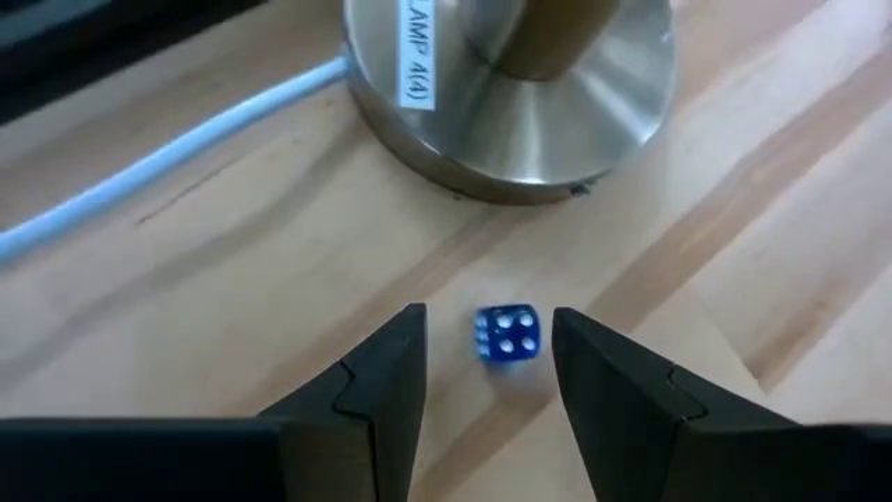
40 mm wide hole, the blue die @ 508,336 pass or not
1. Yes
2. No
1. Yes
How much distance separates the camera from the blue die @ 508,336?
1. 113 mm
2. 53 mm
1. 113 mm
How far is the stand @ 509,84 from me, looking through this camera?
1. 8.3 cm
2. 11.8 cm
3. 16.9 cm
2. 11.8 cm
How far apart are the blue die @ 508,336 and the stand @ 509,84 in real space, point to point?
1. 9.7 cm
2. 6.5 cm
2. 6.5 cm
